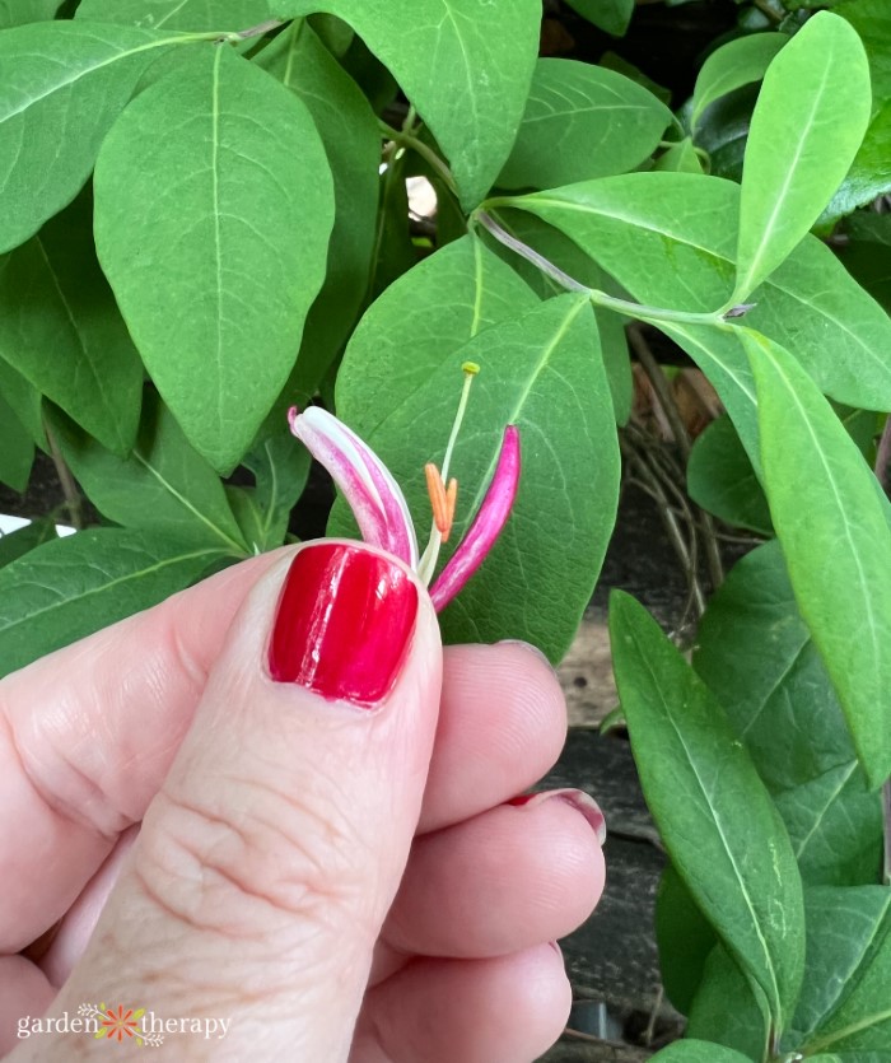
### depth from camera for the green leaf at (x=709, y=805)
It's about 0.165m away.

